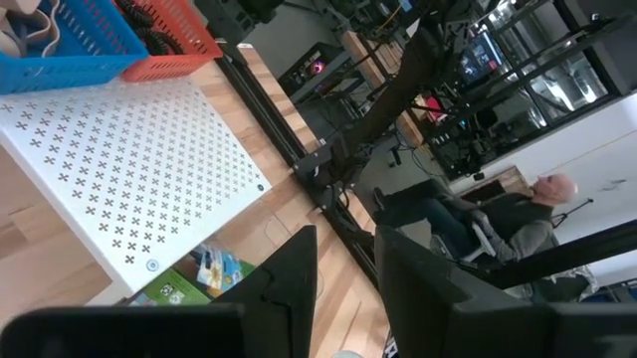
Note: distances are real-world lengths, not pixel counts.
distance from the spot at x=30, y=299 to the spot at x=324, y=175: 20.8 in
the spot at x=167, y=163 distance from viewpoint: 12.8 in
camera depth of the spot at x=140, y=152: 12.1 in
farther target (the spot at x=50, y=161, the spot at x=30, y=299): The spot at x=30, y=299
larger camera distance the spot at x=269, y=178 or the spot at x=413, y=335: The spot at x=269, y=178
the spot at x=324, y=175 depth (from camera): 28.7 in
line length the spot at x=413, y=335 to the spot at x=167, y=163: 12.2 in
